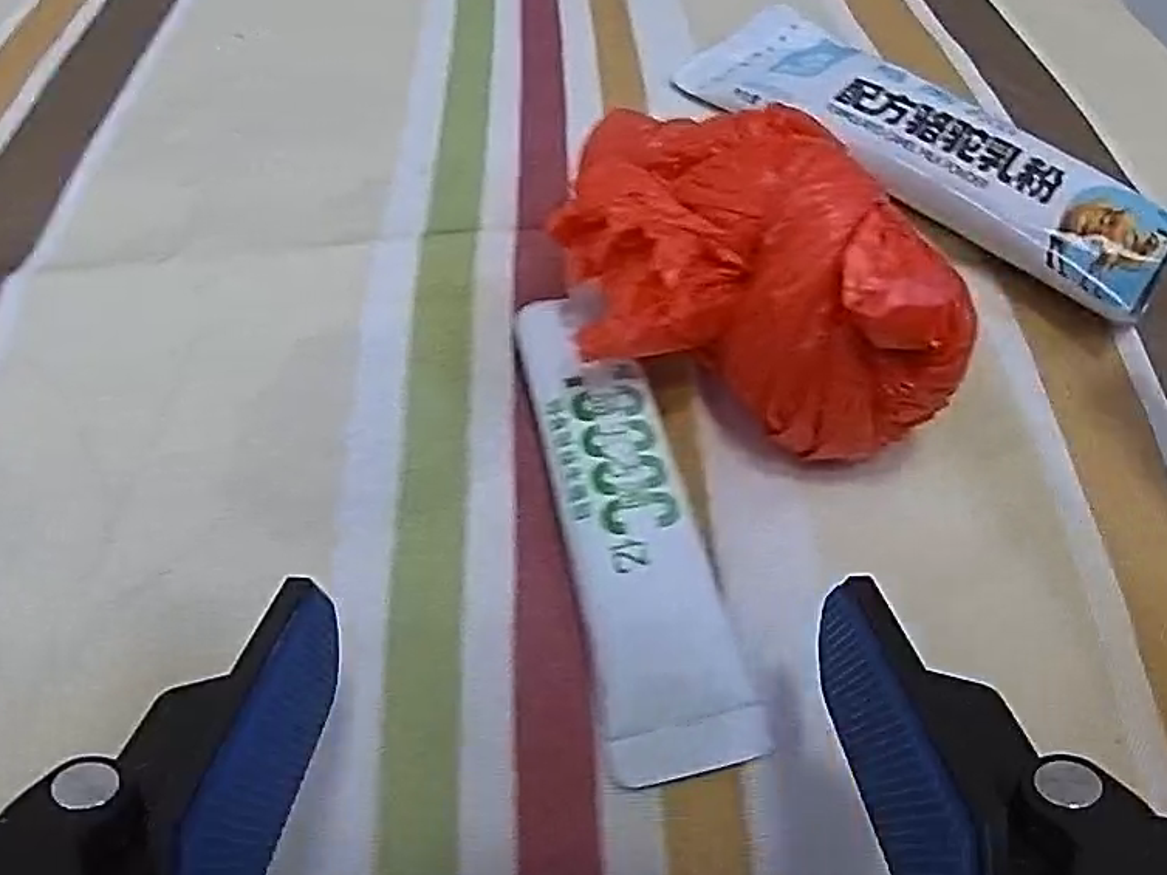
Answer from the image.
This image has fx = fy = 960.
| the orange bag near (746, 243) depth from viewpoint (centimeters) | 15 |
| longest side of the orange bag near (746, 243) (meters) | 0.07 |
